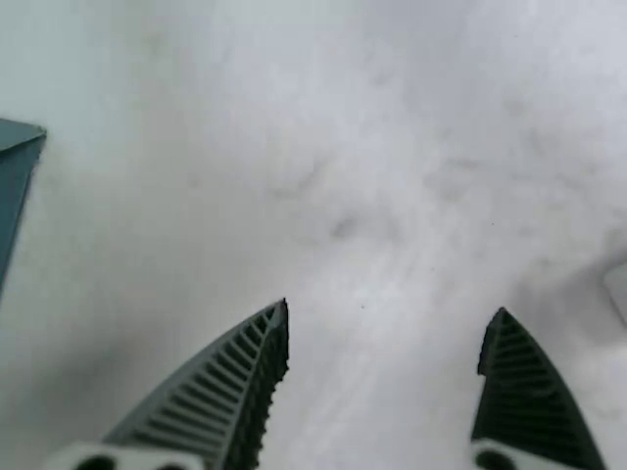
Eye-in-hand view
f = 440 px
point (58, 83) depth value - 15.8 centimeters
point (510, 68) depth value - 15.4 centimeters
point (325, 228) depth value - 15.2 centimeters
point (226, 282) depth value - 15.2 centimeters
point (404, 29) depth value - 15.6 centimeters
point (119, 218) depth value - 15.4 centimeters
